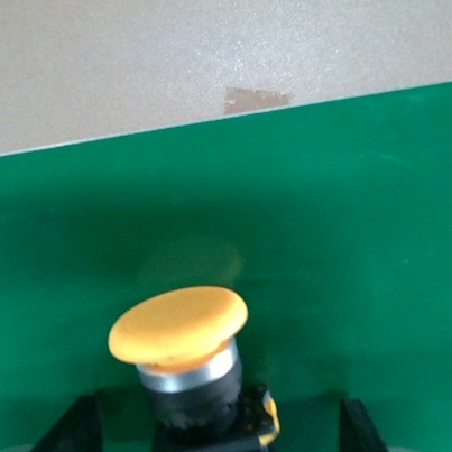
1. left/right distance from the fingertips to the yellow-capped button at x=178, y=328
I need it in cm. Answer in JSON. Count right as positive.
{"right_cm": -1.0}
